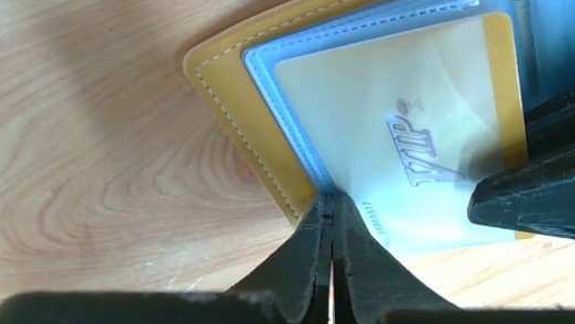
**Which way must you shift to be aligned with the card at column 404, row 98: left or right? Answer in JSON.**
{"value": "right"}

**Quick one: depth of the card at column 404, row 98 (millimeters)? Answer in JSON.**
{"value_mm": 118}

